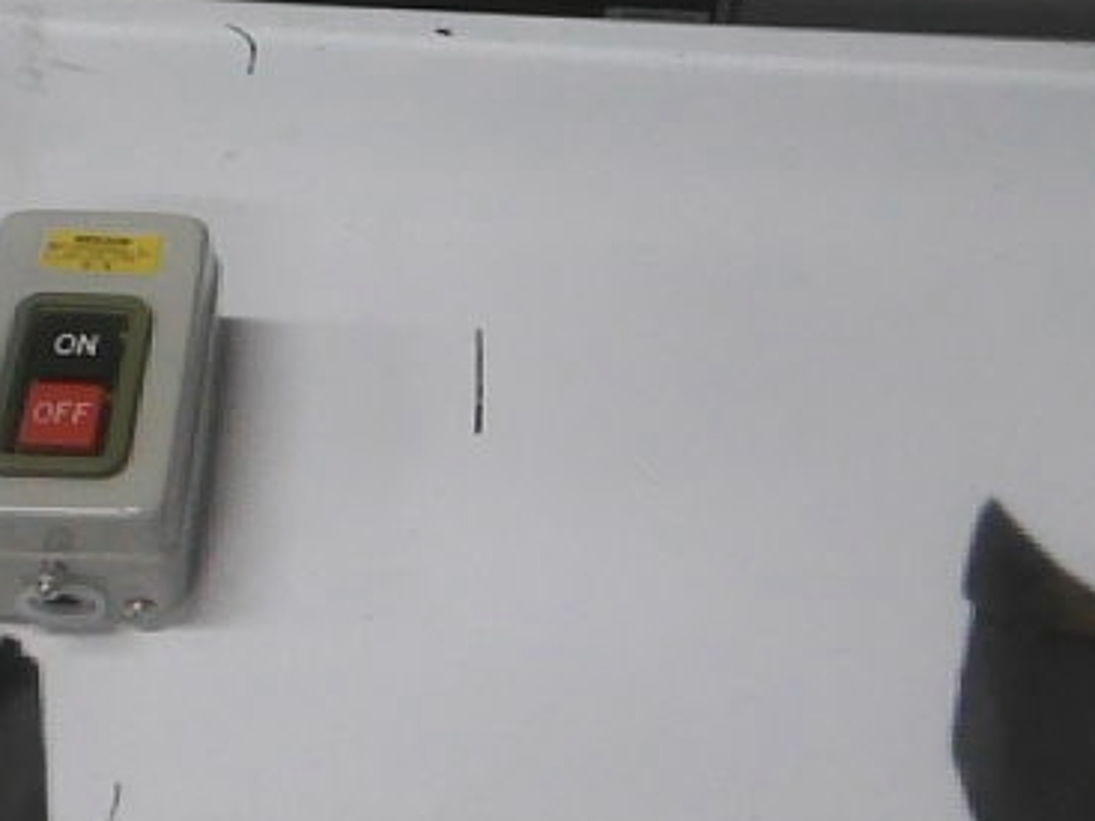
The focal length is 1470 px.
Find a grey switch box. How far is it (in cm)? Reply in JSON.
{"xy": [67, 491], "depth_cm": 33.6}
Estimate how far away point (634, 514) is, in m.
0.399
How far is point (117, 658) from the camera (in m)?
0.364
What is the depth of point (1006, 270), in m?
0.465
